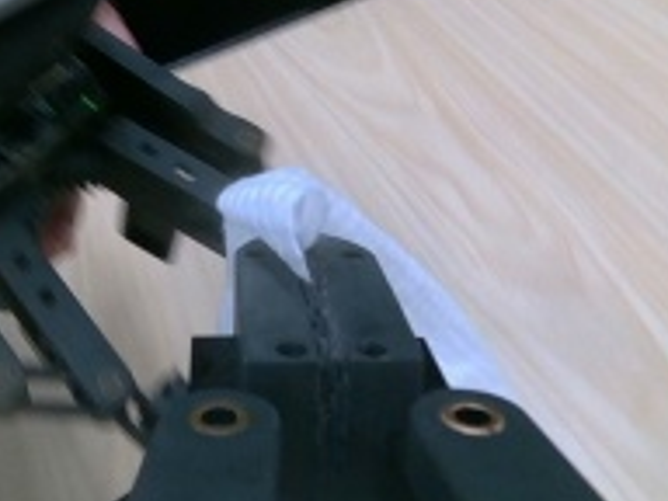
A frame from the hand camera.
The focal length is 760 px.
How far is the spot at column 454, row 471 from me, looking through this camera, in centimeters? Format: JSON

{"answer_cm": 6.5}

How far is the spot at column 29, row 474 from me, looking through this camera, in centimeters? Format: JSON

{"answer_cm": 27.1}

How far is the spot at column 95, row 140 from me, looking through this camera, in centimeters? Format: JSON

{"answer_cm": 17.9}

